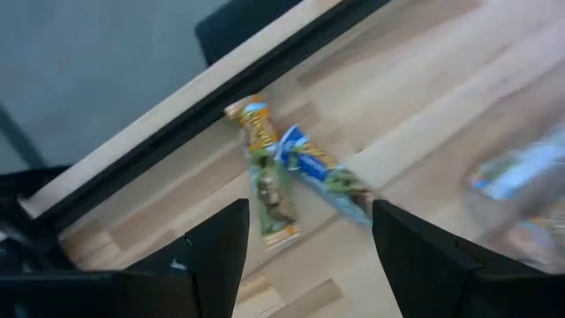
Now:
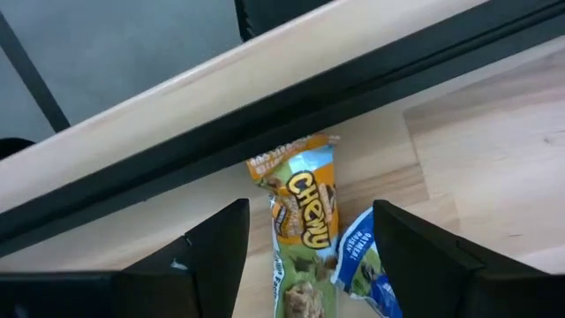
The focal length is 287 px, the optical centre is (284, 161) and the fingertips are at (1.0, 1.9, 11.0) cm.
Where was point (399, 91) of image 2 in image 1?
[286, 64]
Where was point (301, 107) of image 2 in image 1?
[245, 82]
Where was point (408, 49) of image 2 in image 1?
[285, 45]
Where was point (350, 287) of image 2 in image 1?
[287, 163]
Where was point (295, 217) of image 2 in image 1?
[252, 132]
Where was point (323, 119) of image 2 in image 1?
[256, 85]
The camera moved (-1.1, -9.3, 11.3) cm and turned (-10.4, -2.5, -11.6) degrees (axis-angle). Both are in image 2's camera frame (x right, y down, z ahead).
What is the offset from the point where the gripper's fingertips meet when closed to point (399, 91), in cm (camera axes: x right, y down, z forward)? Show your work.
In image 1: (286, 64)
Lens distortion: small
With the camera's turn undone = (286, 64) rotated by (10.4, 2.5, 11.6) degrees = (326, 5)
Parallax in y = 5 − 91 = -86 px
Pixels from centre = 5 − 161 = -156 px
Depth = (focal length × move down − pixels from centre × move ahead) / parallax = (287 × (-9.3) − (-156) × 11.3) / (-86) = (-2669.1 − (-1762.8)) / (-86) = -906.3 / (-86) = 10.5 cm
Right of the camera = (x − centre x) × depth / focal length = (399 − 284) × 10.5 / 287 = 4.2 cm
Down from the camera = (y − centre y) × depth / focal length = (91 − 161) × 10.5 / 287 = -2.6 cm
Offset = (right, down, depth) − fingertips = (4.2, -2.6, 10.5) − (1.0, 1.9, 11.0) = (3.2, -4.5, -0.5) cm
Between the fingers? no
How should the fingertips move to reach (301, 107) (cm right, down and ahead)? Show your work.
In image 1: (245, 82)
Lens distortion: small
With the camera's turn undone = (245, 82) rotated by (10.4, 2.5, 11.6) degrees = (279, 18)
Parallax in y = 18 − 107 = -89 px
Pixels from centre = 18 − 161 = -143 px
Depth = (focal length × move down − pixels from centre × move ahead) / parallax = (287 × (-9.3) − (-143) × 11.3) / (-89) = (-2669.1 − (-1615.9)) / (-89) = -1053.2 / (-89) = 11.8 cm
Right of the camera = (x − centre x) × depth / focal length = (301 − 284) × 11.8 / 287 = 0.7 cm
Down from the camera = (y − centre y) × depth / focal length = (107 − 161) × 11.8 / 287 = -2.2 cm
Offset = (right, down, depth) − fingertips = (0.7, -2.2, 11.8) − (1.0, 1.9, 11.0) = (-0.3, -4.1, 0.8) cm
Between the fingers? no
